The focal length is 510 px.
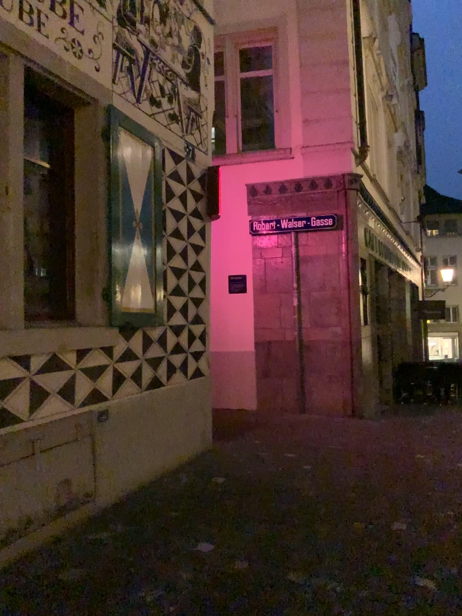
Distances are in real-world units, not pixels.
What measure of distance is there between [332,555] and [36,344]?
2.06m

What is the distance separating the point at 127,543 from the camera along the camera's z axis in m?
2.96

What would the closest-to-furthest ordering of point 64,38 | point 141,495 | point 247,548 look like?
point 247,548, point 64,38, point 141,495

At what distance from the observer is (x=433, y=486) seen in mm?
3934

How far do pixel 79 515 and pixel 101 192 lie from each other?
2193 mm

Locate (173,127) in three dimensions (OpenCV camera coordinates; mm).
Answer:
(-515, -1577, 4629)

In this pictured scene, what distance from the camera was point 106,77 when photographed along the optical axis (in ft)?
12.2

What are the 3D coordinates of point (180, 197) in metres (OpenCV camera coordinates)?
(-0.46, -0.96, 4.70)

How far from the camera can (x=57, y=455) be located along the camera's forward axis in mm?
3182

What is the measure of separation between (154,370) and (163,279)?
0.78 meters

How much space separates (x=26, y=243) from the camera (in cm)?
306

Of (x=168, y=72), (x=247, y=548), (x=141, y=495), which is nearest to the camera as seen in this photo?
(x=247, y=548)

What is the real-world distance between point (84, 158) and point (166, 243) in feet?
3.43

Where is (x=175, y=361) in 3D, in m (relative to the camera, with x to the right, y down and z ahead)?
(-0.49, 0.54, 4.63)

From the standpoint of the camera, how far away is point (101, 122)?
3.69 metres

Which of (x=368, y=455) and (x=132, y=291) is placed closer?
(x=132, y=291)

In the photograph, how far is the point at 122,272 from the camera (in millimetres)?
3828

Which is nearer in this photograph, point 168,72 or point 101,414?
point 101,414

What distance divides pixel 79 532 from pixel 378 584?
176 centimetres

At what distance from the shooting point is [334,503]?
359 centimetres

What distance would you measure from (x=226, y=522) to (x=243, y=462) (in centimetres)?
136

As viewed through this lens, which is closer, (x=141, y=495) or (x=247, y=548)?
(x=247, y=548)

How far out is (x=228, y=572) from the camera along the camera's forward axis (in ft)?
8.63
